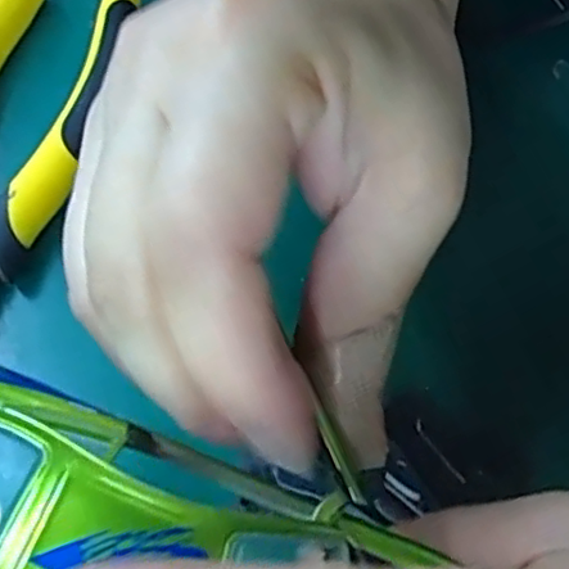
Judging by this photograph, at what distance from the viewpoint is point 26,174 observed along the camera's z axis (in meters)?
0.23

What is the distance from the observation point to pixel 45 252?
238 mm

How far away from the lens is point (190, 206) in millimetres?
114

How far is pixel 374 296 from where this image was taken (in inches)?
5.75

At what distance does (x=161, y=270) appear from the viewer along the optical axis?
0.391ft

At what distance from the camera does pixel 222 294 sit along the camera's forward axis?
0.12 meters

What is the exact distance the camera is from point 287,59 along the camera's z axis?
0.12 m

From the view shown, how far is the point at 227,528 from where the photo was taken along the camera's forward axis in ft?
0.40

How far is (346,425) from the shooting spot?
14.4cm

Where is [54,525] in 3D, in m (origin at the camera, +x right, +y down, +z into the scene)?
(-0.034, 0.034, 0.119)

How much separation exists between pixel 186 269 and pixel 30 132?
167mm

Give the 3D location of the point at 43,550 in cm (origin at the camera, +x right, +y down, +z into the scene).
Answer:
(-3.5, 3.7, 11.8)

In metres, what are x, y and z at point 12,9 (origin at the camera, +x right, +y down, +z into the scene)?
(-0.098, -0.099, 0.253)
